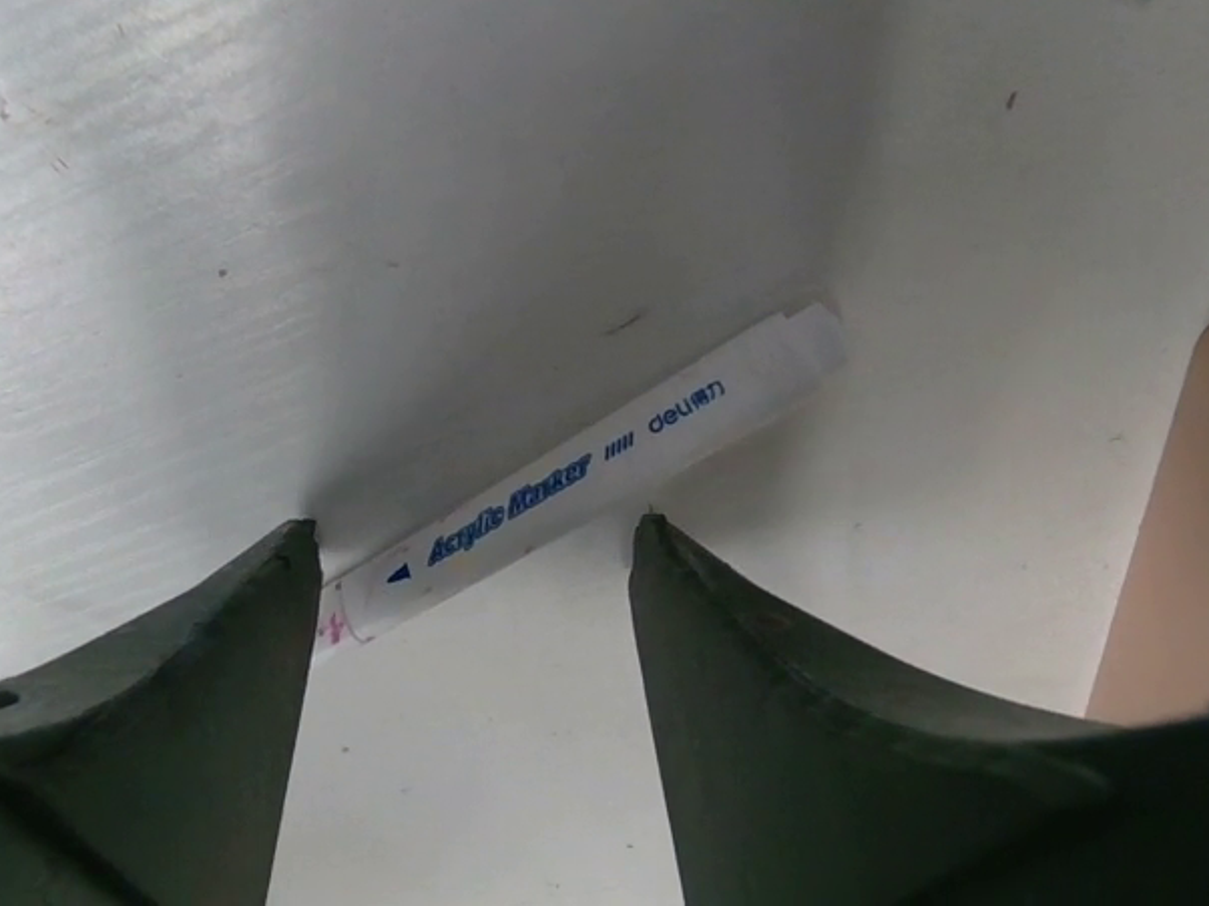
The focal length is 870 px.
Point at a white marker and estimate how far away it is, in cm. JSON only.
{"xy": [766, 368], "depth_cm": 12.9}
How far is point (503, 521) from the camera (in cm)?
14.4
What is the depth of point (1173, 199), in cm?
11.4
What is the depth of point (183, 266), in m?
0.122
